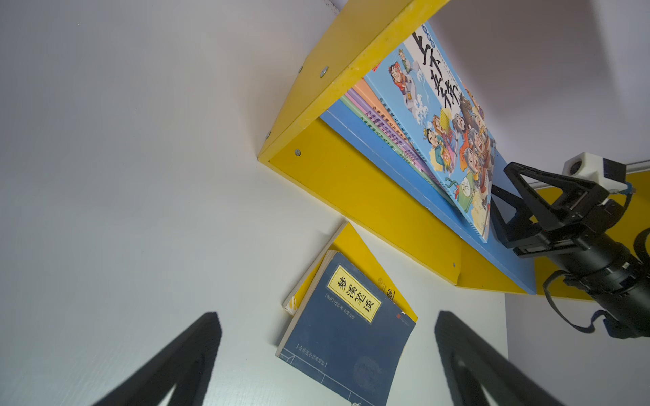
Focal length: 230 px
Projected onto the approach axis, the distance from the fingertips to the navy book at pixel [346, 337] comes to 127 mm.
The yellow book at pixel [354, 253] is positioned to the gripper's right.
The gripper's remaining advance to be level with the yellow book at pixel [354, 253] is 211 mm.
The lateral and vertical move bringing the gripper in line with the navy book at pixel [346, 337] is 27 mm to the right and 206 mm down.
